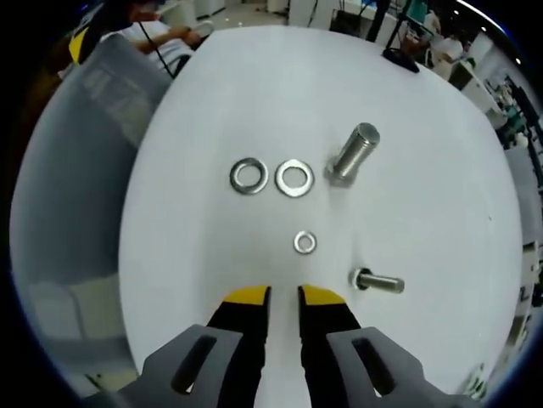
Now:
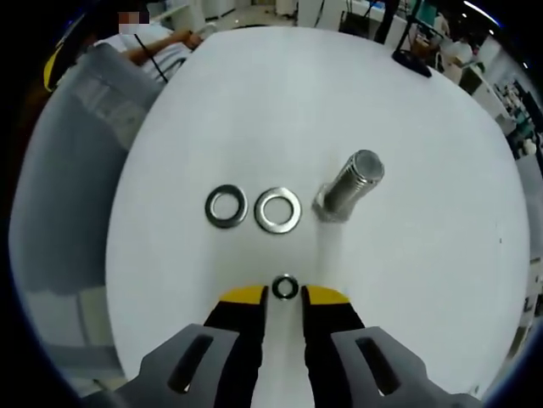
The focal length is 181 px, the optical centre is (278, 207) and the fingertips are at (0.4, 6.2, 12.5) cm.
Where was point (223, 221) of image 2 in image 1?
[247, 188]
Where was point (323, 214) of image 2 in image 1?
[333, 179]
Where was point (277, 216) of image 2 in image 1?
[294, 182]
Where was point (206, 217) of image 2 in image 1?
[231, 185]
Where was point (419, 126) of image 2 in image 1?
[408, 114]
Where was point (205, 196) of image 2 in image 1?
[229, 168]
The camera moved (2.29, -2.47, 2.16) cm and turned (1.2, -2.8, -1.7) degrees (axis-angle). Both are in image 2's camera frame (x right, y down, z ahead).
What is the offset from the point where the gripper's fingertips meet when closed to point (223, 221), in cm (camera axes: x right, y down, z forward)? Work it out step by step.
Same point in image 1: (247, 188)
Lens distortion: small
Corrected for the turn = (247, 188) rotated by (-1.2, 2.8, 1.7) degrees = (257, 191)
Disparity in x = 257 - 223 = 34 px
Pixels from centre = 257 - 278 = -21 px
Depth = (focal length × move right - pixels from centre × move ahead) / disparity = (181 × 2.29 - (-21) × 2.16) / 34 = (414.49 - (-45.36)) / 34 = 459.85 / 34 = 13.5 cm
Right of the camera = (x - centre x) × depth / focal length = (223 - 278) × 13.5 / 181 = -4.1 cm
Down from the camera = (y - centre y) × depth / focal length = (221 - 207) × 13.5 / 181 = 1.0 cm
Offset = (right, down, depth) - fingertips = (-4.1, 1.0, 13.5) - (0.4, 6.2, 12.5) = (-4.5, -5.2, 1.0) cm
Between the fingers? no
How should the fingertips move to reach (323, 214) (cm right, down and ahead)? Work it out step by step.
Same point in image 1: (333, 179)
Lens distortion: small
Corrected for the turn = (333, 179) rotated by (-1.2, 2.8, 1.7) degrees = (343, 184)
Disparity in y = 184 - 214 = -30 px
Pixels from centre = 184 - 207 = -23 px
Depth = (focal length × move down - pixels from centre × move ahead) / disparity = (181 × (-2.47) - (-23) × 2.16) / (-30) = (-447.07 - (-49.68)) / (-30) = -397.39 / (-30) = 13.2 cm
Right of the camera = (x - centre x) × depth / focal length = (323 - 278) × 13.2 / 181 = 3.3 cm
Down from the camera = (y - centre y) × depth / focal length = (214 - 207) × 13.2 / 181 = 0.5 cm
Offset = (right, down, depth) - fingertips = (3.3, 0.5, 13.2) - (0.4, 6.2, 12.5) = (2.9, -5.7, 0.7) cm
Between the fingers? no
